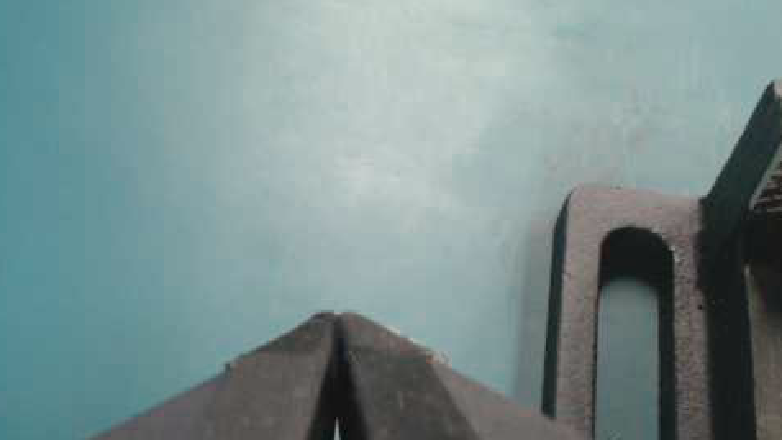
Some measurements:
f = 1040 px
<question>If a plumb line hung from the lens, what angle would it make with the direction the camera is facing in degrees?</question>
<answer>40 degrees</answer>
